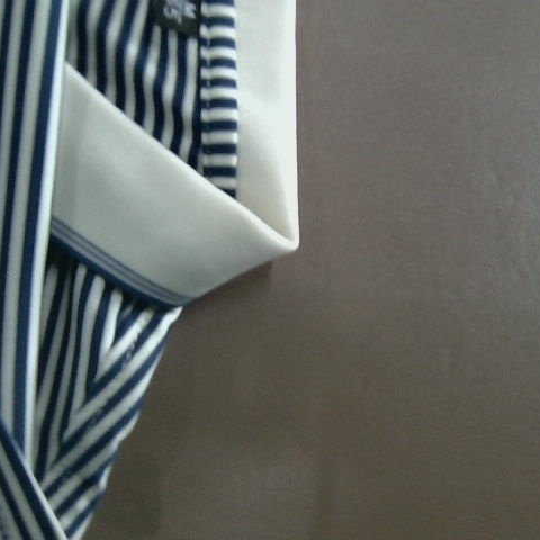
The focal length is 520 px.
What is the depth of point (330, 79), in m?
0.180
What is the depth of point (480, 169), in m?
0.196
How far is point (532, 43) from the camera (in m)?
0.204
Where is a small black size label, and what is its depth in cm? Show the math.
Pixel: (185, 17)
Edge pixels: (158, 18), (199, 18)
Size in the image = 199 − 158 = 41 px
Real size ≈ 1.2 cm
Distance = focal length × real size ÷ size in the image = 520 × 1.2 ÷ 41 = 15.2 cm
